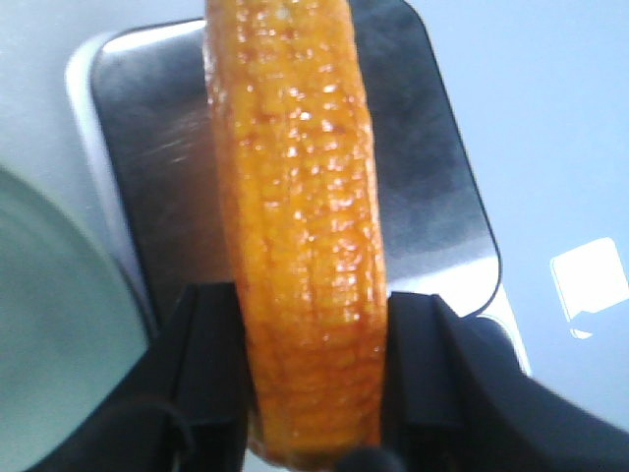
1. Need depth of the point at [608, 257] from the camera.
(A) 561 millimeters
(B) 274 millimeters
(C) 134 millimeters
(B)
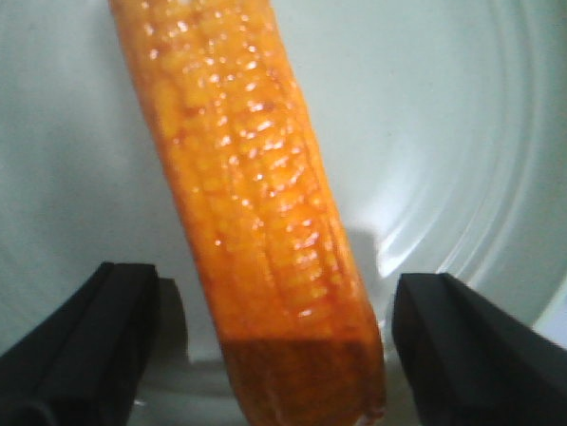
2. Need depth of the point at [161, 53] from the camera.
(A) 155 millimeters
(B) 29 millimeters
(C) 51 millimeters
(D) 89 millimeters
(D)
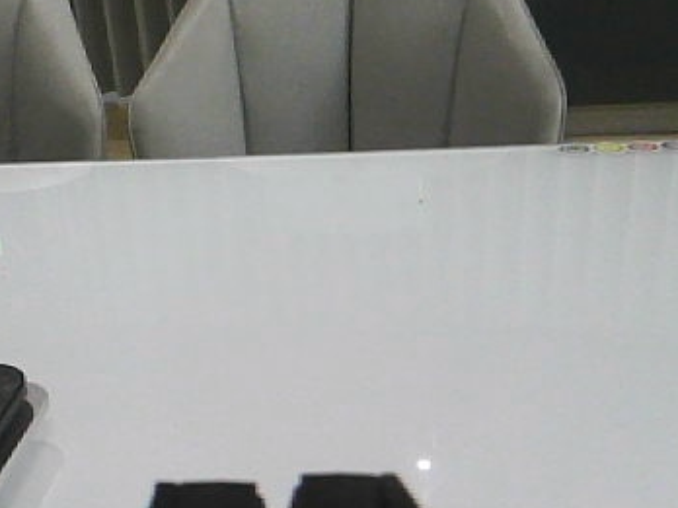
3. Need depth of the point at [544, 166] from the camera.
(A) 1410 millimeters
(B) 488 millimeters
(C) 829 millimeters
(C)
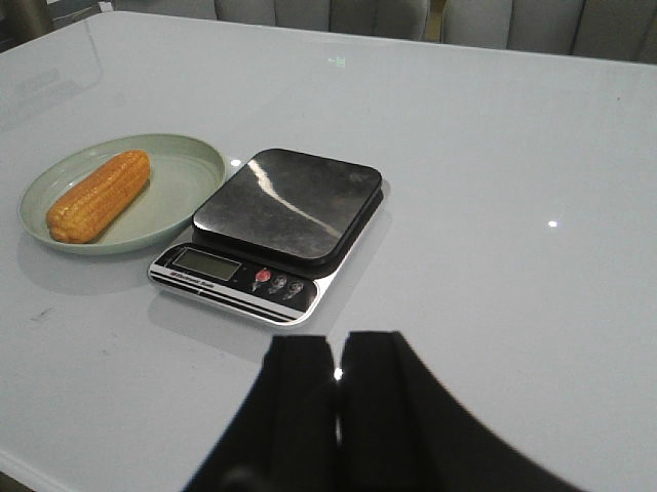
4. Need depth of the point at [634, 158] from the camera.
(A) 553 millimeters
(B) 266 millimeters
(A)
